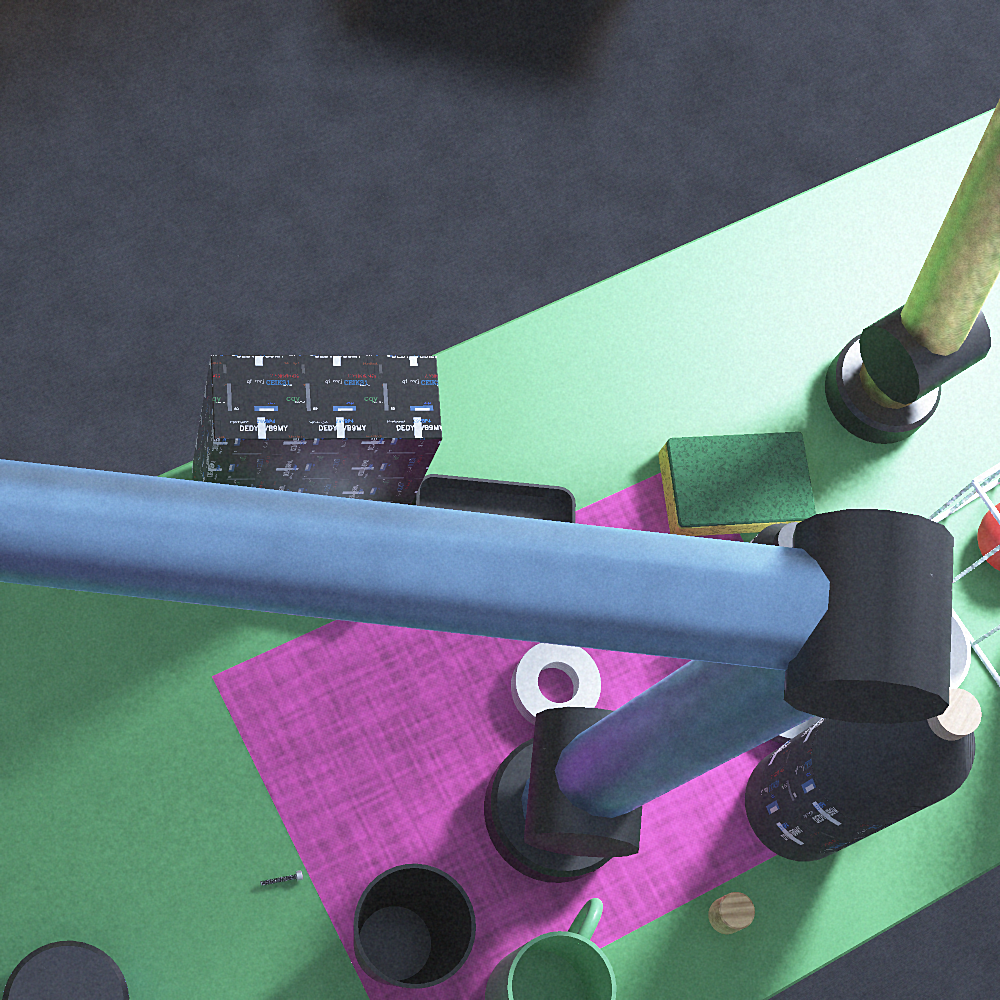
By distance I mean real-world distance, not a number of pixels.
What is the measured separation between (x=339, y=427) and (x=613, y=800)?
0.999 ft

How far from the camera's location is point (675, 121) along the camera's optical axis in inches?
111.93

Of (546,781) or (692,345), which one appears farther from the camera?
(692,345)

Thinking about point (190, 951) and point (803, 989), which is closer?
point (190, 951)

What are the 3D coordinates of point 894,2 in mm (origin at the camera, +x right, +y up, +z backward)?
(548, 692, -2972)

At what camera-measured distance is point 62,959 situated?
1.457m

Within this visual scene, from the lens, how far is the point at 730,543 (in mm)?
1069

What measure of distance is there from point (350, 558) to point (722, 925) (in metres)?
0.636

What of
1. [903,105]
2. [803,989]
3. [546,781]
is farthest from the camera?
[903,105]

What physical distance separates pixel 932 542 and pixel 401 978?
2.090 ft

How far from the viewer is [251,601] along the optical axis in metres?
1.064

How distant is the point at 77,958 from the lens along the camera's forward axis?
1.460 meters

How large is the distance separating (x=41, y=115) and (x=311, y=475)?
1351mm

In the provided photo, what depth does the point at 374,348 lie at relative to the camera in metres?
2.655

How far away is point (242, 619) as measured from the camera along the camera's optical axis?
1594 millimetres

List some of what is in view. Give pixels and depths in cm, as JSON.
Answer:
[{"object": "cylinder", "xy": [731, 913], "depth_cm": 156.2}, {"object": "sponge", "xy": [735, 482], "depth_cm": 167.2}]

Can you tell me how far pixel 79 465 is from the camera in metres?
2.535

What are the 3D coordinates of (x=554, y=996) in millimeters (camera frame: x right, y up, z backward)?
(39, -359, -1544)
